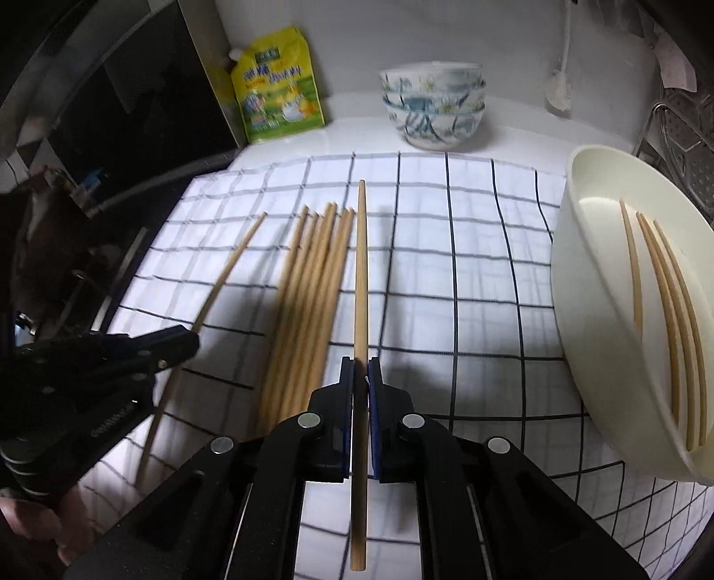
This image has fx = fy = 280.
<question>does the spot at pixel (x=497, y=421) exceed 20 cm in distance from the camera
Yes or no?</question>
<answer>no</answer>
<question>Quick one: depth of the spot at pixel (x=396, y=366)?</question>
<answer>around 16.1 cm</answer>
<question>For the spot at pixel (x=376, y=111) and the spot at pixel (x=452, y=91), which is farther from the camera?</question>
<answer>the spot at pixel (x=376, y=111)</answer>
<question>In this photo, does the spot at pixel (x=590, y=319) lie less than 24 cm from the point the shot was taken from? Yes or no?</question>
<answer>yes</answer>
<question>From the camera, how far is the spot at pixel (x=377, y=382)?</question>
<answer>around 10.1 cm</answer>
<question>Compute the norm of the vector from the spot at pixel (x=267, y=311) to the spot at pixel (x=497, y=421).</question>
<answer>around 17.0 cm</answer>
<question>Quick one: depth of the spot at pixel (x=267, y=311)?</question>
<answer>around 19.3 cm</answer>
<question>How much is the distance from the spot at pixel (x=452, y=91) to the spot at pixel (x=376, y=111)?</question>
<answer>around 17.7 cm</answer>
